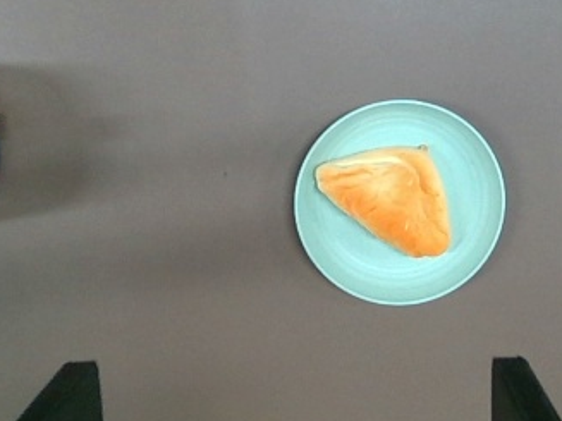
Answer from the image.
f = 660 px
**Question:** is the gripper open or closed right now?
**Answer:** it's open

**Question:** Could you tell me whether the green plate located at (363, 256) would fit into a gap 40 cm wide? (yes/no)
**Answer:** Yes

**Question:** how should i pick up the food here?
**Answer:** grip it gently by its sides so you don't squash it.

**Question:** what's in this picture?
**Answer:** a triangular, golden-brown piece of bread or pastry sits on a light turquoise plate on a plain grayish surface, with dark gripper tips at the bottom corners.

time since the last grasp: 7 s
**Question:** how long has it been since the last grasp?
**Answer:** it's been 7 seconds since the last grasp.

